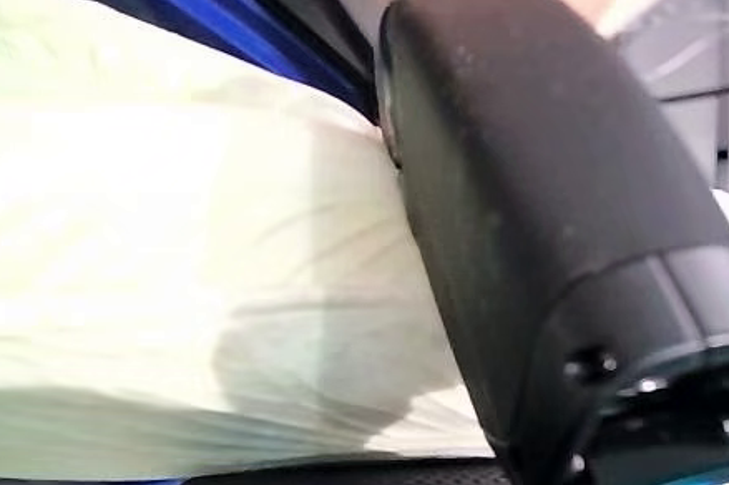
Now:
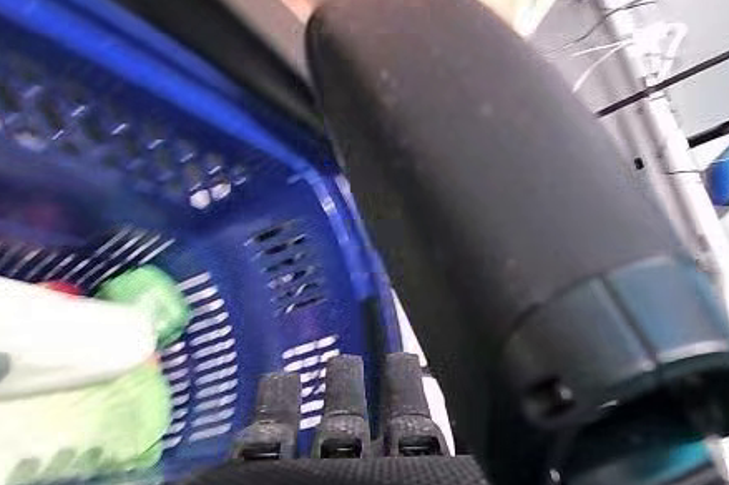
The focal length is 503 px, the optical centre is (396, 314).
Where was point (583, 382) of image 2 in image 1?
on the gripper
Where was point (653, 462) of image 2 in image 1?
on the gripper
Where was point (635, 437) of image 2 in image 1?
on the gripper
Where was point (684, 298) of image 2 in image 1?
on the gripper
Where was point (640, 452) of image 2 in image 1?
on the gripper
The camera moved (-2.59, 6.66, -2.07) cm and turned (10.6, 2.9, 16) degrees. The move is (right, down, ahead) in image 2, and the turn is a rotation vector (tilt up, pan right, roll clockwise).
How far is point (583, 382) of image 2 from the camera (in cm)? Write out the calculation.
Same point in image 1: it moves with the camera, so can't triangulate
Depth by eye ≈ 5.0 cm
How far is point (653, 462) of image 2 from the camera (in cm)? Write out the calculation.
Same point in image 1: it moves with the camera, so can't triangulate
Depth by eye ≈ 5.9 cm
